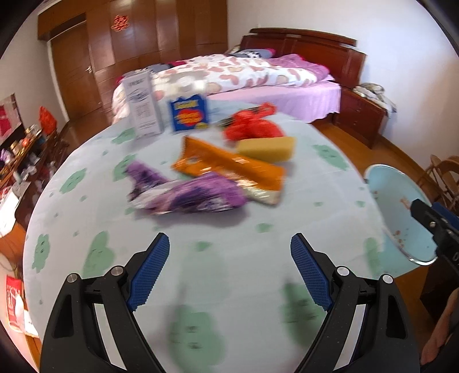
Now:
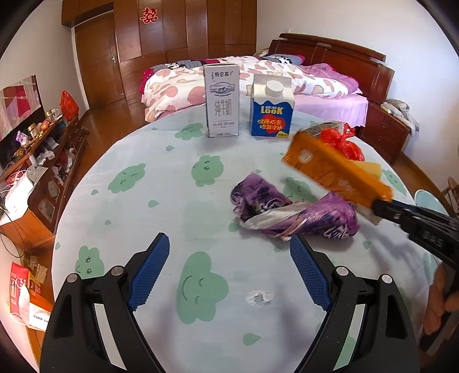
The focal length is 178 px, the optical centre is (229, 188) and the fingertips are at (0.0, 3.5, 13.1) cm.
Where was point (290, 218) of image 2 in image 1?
[163, 195]
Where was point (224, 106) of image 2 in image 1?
[144, 109]
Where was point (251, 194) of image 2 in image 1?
[135, 179]
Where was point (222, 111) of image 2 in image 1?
[144, 113]
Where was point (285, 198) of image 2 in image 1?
[167, 179]
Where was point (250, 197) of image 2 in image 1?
[135, 182]
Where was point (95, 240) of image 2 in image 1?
[47, 228]
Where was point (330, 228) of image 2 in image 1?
[202, 201]
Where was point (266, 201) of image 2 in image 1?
[150, 183]
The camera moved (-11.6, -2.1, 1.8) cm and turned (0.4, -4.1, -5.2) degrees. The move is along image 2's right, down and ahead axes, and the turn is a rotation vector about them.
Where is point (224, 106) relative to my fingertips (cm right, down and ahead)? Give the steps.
In image 1: (144, 109)
Lens distortion: too large to triangulate
Depth by eye ≈ 26.8 cm
Right of the camera ≈ -0.8 cm
Down from the camera ≈ -13.5 cm
Offset = (right, down, depth) − fingertips = (-0.8, -13.5, 26.8) − (0.0, 3.5, 13.1) = (-0.8, -17.0, 13.7) cm
Between the fingers? no
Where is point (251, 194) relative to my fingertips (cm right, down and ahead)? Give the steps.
In image 1: (135, 179)
Lens distortion: too large to triangulate
Depth by eye ≈ 17.5 cm
Right of the camera = (x − centre x) × depth / focal length = (251 − 229) × 17.5 / 178 = 2.2 cm
Down from the camera = (y − centre y) × depth / focal length = (194 − 188) × 17.5 / 178 = 0.6 cm
Offset = (right, down, depth) − fingertips = (2.2, 0.6, 17.5) − (0.0, 3.5, 13.1) = (2.2, -2.9, 4.4) cm
Between the fingers? no
